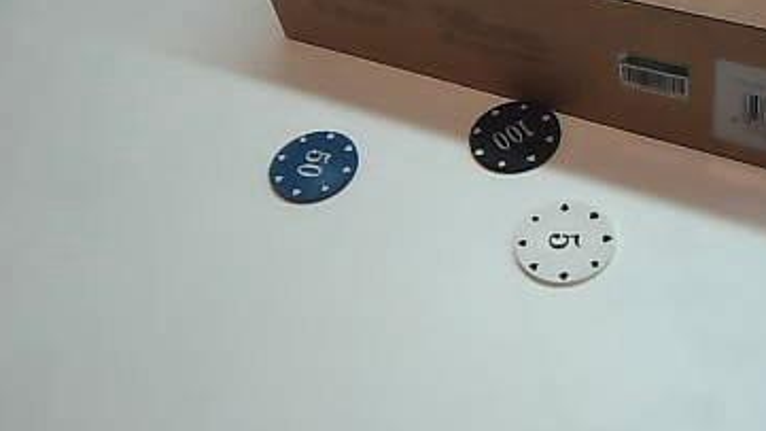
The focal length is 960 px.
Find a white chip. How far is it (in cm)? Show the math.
Position in the image: (565, 243)
Edges: (512, 244), (614, 244)
Span in the image = 614 - 512 = 102 px
Actual span: about 3.9 cm
Depth = focal length * actual span / span in the image = 960 * 3.9 / 102 = 36.7 cm
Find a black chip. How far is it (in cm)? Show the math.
Position in the image: (516, 136)
Edges: (469, 136), (561, 136)
Span in the image = 561 - 469 = 92 px
Actual span: about 3.9 cm
Depth = focal length * actual span / span in the image = 960 * 3.9 / 92 = 40.7 cm
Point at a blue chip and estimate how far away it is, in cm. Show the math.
Position in the image: (315, 166)
Edges: (271, 178), (359, 155)
Span in the image = sqrt((359 - 271)^2 + (178 - 155)^2) = 91 px
Actual span: about 3.9 cm
Depth = focal length * actual span / span in the image = 960 * 3.9 / 91 = 41.1 cm
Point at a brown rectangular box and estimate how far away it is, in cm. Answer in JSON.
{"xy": [616, 20], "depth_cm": 35.4}
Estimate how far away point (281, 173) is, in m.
0.411
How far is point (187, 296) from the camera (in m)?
0.381
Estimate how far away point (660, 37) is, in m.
0.350
